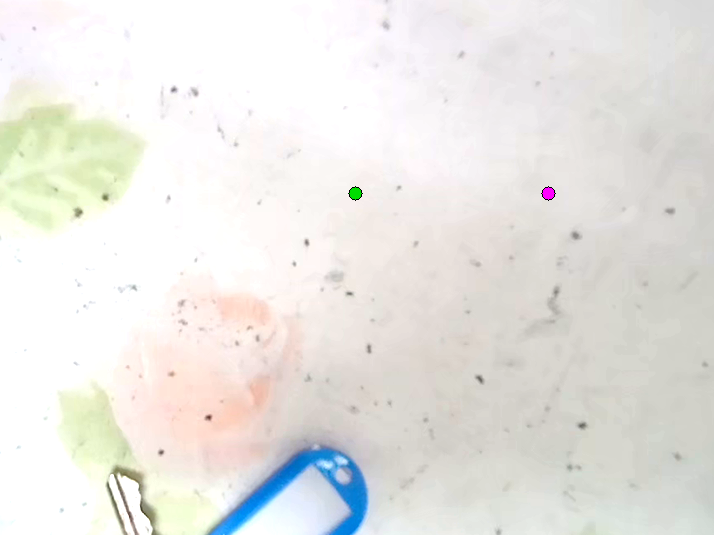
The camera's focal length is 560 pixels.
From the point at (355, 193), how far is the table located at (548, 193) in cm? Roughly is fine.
5 cm
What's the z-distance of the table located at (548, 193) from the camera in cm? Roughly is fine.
15 cm
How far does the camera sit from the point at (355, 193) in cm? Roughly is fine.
14 cm
